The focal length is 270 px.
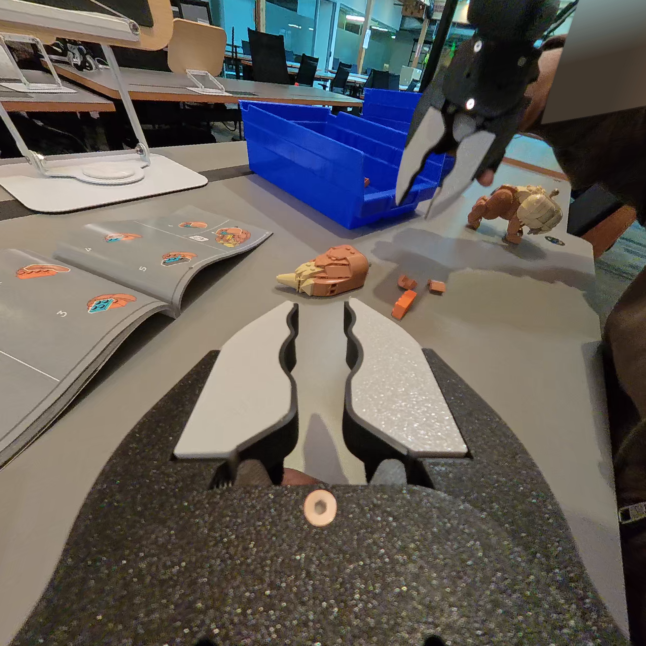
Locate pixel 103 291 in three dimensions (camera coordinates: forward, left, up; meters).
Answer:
(0.200, 0.162, 0.023)

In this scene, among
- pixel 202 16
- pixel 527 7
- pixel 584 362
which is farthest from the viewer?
pixel 202 16

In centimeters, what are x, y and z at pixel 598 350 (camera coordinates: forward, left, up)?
(28.8, -29.2, -2.9)

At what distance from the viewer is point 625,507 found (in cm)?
17.1

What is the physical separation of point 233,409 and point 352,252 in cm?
23.9

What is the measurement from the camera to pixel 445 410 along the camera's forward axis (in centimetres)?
7.3

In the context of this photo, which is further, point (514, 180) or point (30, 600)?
point (514, 180)

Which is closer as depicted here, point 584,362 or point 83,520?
point 83,520

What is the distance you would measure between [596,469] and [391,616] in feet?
0.80

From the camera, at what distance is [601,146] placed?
0.30 metres

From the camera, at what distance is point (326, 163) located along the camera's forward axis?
36.4 centimetres

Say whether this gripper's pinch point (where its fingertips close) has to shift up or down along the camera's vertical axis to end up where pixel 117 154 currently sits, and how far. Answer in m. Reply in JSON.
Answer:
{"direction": "up", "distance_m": 0.273}

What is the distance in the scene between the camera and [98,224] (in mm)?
260

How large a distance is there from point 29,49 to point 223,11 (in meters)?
5.73

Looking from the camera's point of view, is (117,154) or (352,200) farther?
(117,154)

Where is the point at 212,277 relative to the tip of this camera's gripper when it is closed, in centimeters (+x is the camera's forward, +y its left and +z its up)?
(12.9, 11.1, 3.6)

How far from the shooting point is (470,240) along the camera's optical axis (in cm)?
44.3

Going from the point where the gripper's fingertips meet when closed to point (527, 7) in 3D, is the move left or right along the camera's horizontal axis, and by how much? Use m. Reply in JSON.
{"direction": "right", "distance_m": 0.126}

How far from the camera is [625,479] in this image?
18.4cm

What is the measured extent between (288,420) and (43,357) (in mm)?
189

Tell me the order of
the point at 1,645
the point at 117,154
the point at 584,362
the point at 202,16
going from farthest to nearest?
the point at 202,16 > the point at 117,154 > the point at 584,362 > the point at 1,645

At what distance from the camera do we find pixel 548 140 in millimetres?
315

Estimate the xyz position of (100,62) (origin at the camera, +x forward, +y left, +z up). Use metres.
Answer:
(1.530, 1.255, 1.470)

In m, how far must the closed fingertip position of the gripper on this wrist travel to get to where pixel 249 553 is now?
0.11

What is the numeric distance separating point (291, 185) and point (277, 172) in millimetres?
37

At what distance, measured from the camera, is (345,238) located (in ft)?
1.25

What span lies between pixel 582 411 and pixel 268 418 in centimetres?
28.0
